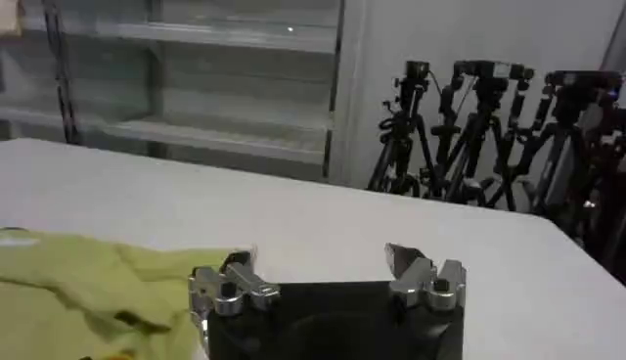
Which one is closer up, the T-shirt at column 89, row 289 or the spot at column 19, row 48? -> The T-shirt at column 89, row 289.
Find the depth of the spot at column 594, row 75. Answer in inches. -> 39.2 inches.
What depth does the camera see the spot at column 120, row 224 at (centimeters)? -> 45.5 centimeters.
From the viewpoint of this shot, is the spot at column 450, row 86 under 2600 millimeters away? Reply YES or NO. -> YES.
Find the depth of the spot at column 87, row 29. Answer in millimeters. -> 1154 millimeters.
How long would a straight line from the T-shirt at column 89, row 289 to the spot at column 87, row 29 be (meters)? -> 1.221 meters.
